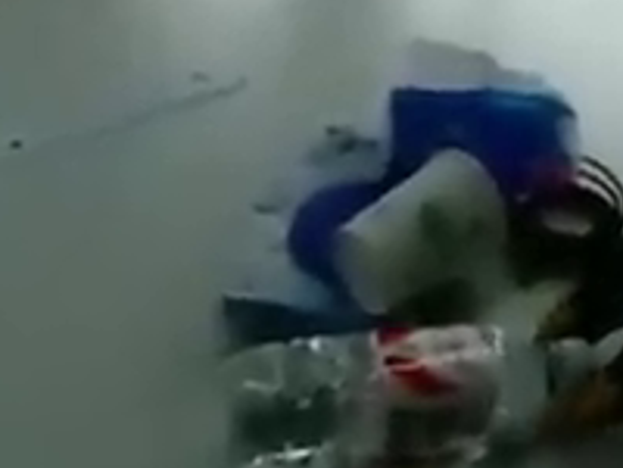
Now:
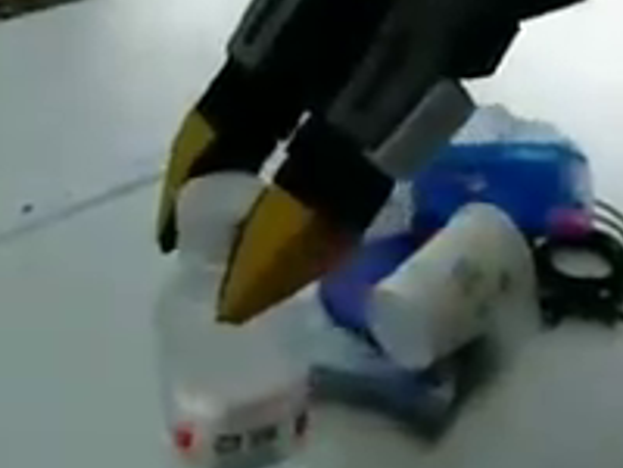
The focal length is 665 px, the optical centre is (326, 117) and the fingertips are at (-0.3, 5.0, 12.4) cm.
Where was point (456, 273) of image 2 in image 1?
[421, 217]
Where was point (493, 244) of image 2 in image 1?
[463, 191]
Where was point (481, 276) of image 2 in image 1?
[447, 221]
